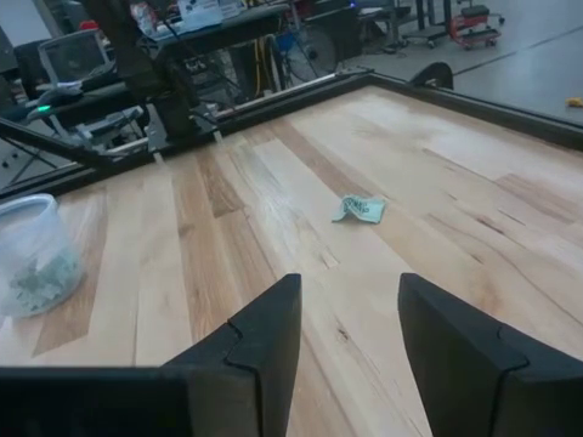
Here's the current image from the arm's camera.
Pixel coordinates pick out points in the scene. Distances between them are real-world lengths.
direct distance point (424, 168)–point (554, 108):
2.58 metres
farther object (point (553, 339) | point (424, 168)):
Point (424, 168)
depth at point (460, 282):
0.29 metres
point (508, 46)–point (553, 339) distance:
4.21 metres
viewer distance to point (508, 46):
3.59 metres
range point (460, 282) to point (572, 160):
0.21 metres
